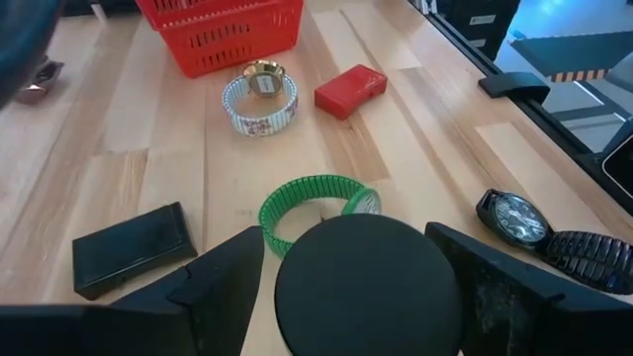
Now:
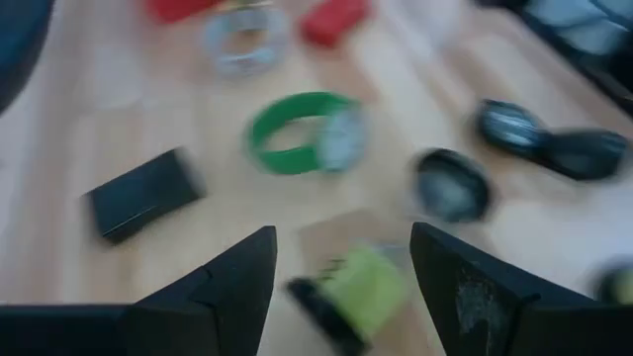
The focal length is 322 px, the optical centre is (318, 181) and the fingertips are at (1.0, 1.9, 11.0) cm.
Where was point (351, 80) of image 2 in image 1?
[359, 152]
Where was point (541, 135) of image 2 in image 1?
[546, 234]
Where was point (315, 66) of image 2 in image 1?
[326, 133]
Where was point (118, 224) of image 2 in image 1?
[97, 279]
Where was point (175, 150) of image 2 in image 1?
[179, 204]
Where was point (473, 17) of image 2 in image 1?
[480, 102]
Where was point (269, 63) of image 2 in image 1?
[283, 126]
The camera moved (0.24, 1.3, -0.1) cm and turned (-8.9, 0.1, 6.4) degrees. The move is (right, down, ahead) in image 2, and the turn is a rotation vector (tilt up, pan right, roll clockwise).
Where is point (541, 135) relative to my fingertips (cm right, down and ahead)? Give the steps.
In image 1: (546, 234)
Lens distortion: small
With the camera's turn undone = (546, 234) rotated by (8.9, -0.1, -6.4) degrees = (545, 158)
Shift in y = 158 - 135 = 23 px
Pixels from centre = 158 - 181 = -23 px
Depth = (focal length * move down - pixels from centre * move ahead) / shift = (322 * 1.3 - (-23) * (-0.1)) / 23 = (418.6 - 2.3) / 23 = 416.3 / 23 = 18.1 cm
Right of the camera: about 12.7 cm
Down from the camera: about -2.6 cm
From the fingertips = (right, down, depth) - fingertips = (12.7, -2.6, 18.1) - (1.0, 1.9, 11.0) = (11.7, -4.5, 7.1) cm
Between the fingers? no
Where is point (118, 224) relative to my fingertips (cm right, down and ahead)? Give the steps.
In image 1: (97, 279)
Lens distortion: small
With the camera's turn undone = (97, 279) rotated by (8.9, -0.1, -6.4) degrees = (114, 249)
Shift in y = 249 - 224 = 25 px
Pixels from centre = 249 - 181 = 68 px
Depth = (focal length * move down - pixels from centre * move ahead) / shift = (322 * 1.3 - 68 * (-0.1)) / 25 = (418.6 - (-6.8)) / 25 = 425.4 / 25 = 17.0 cm
Right of the camera = (x - centre x) * depth / focal length = (118 - 318) * 17.0 / 322 = -10.6 cm
Down from the camera = (y - centre y) * depth / focal length = (224 - 181) * 17.0 / 322 = 2.3 cm
From the fingertips = (right, down, depth) - fingertips = (-10.6, 2.3, 17.0) - (1.0, 1.9, 11.0) = (-11.6, 0.4, 6.0) cm
Between the fingers? no
